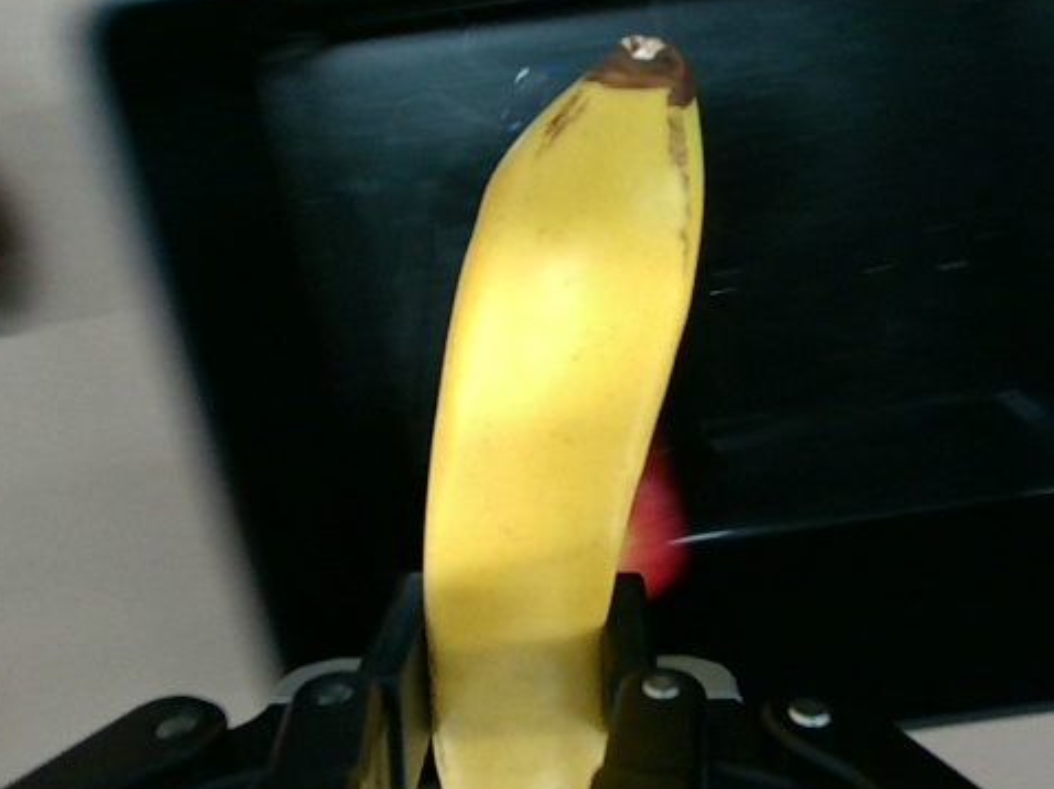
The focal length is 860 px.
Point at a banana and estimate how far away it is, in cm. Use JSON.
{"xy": [585, 241], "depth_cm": 12.2}
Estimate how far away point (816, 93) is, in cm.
30.0
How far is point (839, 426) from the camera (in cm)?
34.0
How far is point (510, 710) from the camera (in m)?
0.137
